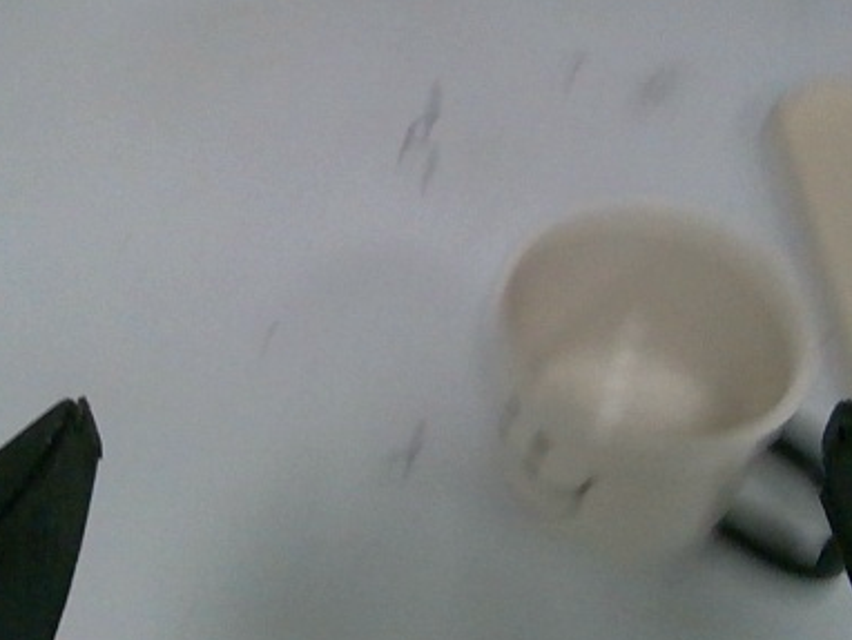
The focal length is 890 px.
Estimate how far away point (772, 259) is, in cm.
38.3
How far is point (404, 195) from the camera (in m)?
0.429
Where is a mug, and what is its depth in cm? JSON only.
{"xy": [656, 346], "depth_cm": 34.1}
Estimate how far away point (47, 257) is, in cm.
42.1
